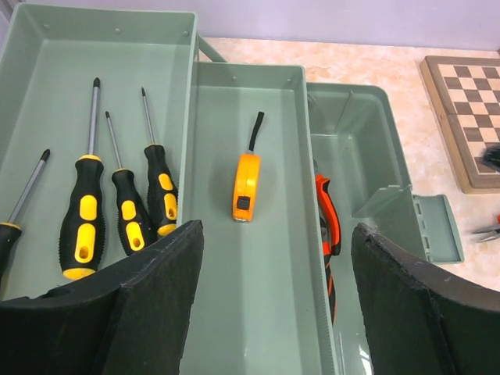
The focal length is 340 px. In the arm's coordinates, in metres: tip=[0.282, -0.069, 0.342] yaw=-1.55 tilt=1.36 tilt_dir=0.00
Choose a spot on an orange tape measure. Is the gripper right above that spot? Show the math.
Orange tape measure: pixel (246, 186)
Going straight down, the gripper lands at: (249, 305)
Gap right in the image ≈ -0.011 m
Gap up in the image ≈ 0.099 m
Image right, in the arm's axes = (cos(yaw), sin(yaw)) = (cos(-1.55), sin(-1.55)) = (0.021, -1.000)
Image up, in the arm's axes = (-sin(yaw), cos(yaw)) = (1.000, 0.021)
Move = gap right × image right + gap up × image up = -0.011 × (0.021, -1.000) + 0.099 × (1.000, 0.021) = (0.099, 0.013) m
Target = tip + move = (0.282, -0.069) + (0.099, 0.013) = (0.381, -0.056) m
Distance to move = √(0.099² + 0.013²) = 0.100 m
Lined up (within 0.02 m)? 0.100 ≥ 0.02, so no
